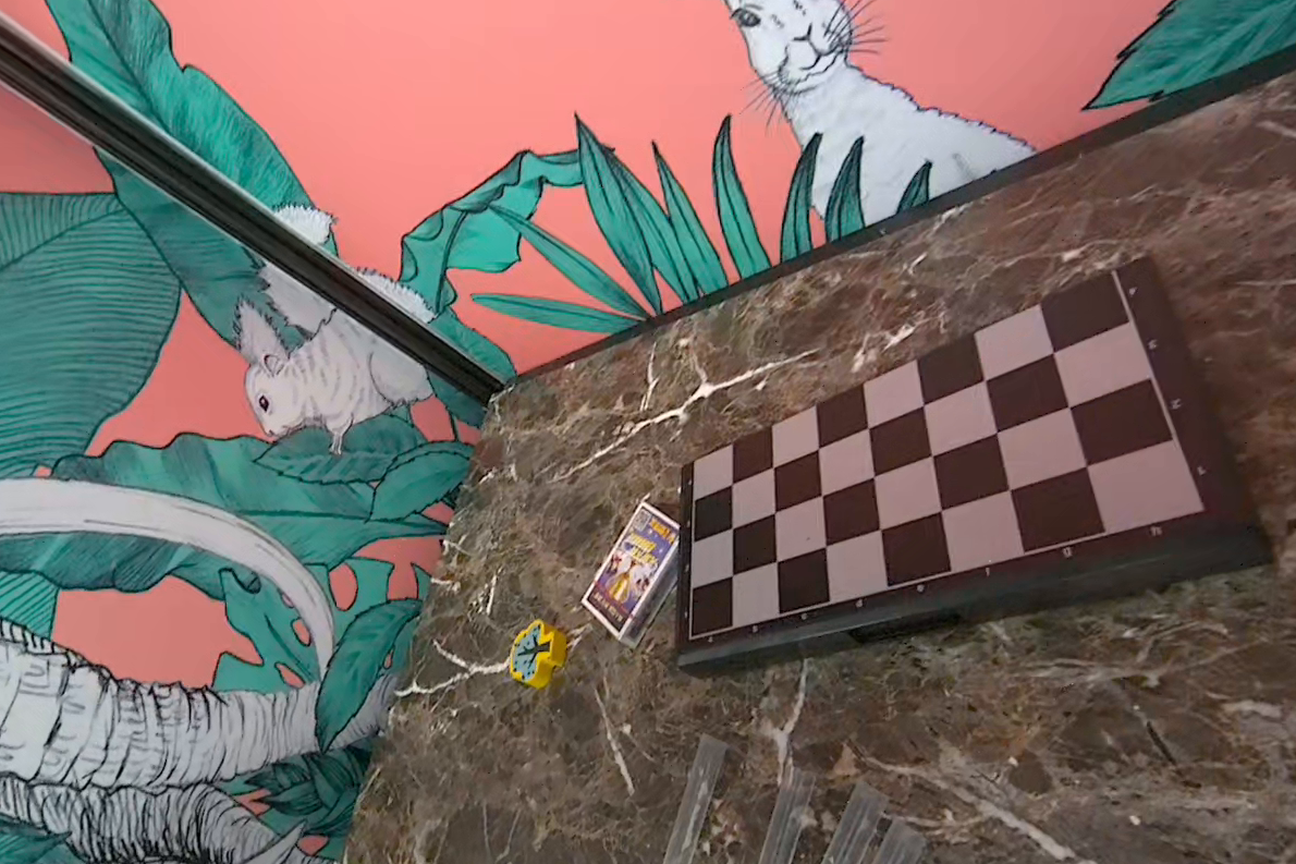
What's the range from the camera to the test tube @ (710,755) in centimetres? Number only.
44.1
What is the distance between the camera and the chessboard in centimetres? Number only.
35.3
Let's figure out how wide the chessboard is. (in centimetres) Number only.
14.4
